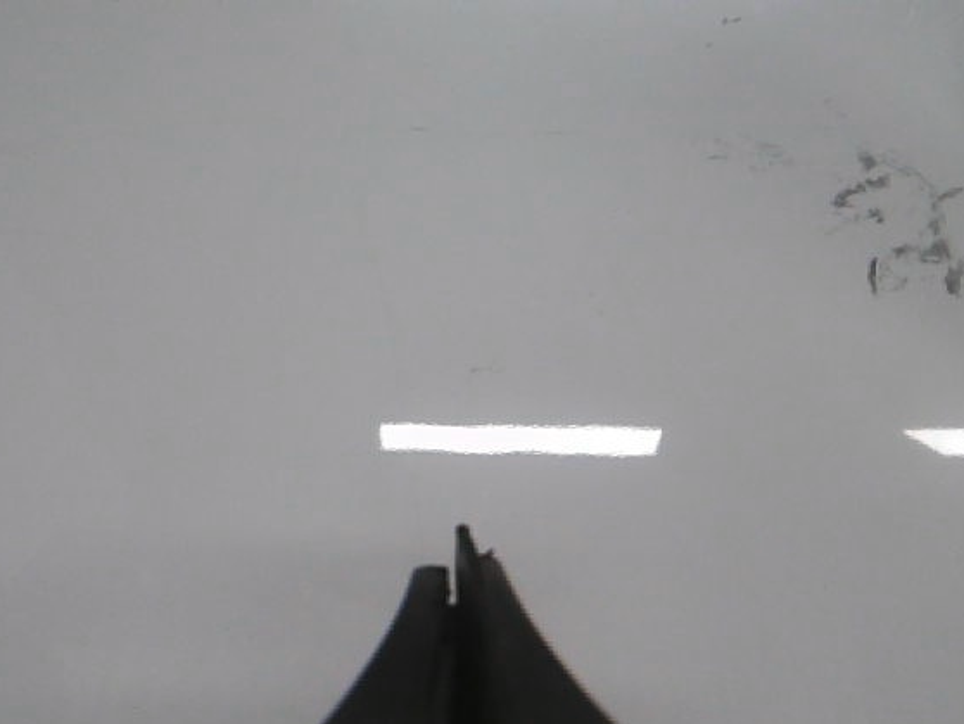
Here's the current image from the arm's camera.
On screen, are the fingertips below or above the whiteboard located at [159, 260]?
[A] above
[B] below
B
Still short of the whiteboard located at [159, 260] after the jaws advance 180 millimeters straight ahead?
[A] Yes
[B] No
A
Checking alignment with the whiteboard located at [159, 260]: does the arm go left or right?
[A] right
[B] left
B
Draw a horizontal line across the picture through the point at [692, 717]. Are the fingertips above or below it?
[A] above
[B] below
A
